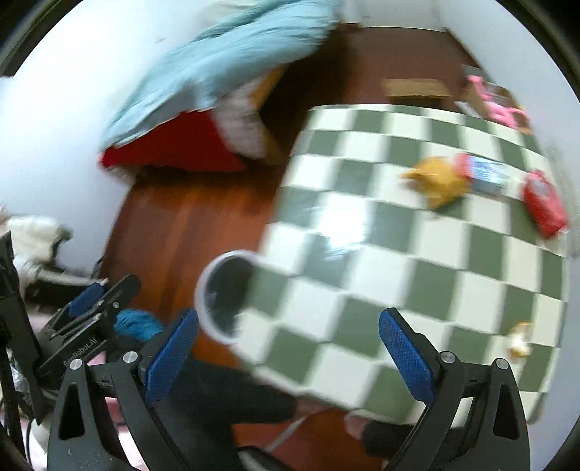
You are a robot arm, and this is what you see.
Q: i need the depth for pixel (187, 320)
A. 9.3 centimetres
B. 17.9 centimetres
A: A
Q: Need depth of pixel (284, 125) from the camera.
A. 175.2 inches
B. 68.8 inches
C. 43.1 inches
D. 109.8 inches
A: C
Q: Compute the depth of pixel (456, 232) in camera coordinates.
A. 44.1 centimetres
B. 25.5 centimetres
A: B
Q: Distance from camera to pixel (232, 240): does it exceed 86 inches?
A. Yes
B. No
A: B
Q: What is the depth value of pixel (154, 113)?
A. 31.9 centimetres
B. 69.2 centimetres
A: B
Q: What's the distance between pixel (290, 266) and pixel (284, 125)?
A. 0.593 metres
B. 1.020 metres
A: B
